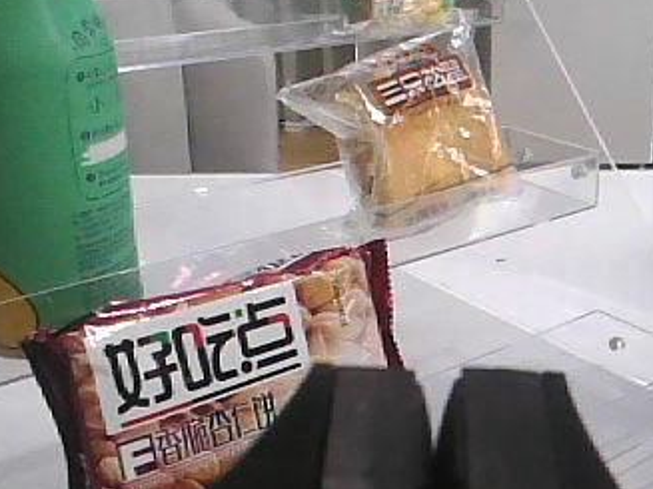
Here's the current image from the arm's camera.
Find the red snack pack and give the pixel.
208,380
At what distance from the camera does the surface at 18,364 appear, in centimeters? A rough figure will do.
38cm.
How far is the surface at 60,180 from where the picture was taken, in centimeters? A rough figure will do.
Roughly 36cm from the viewpoint.
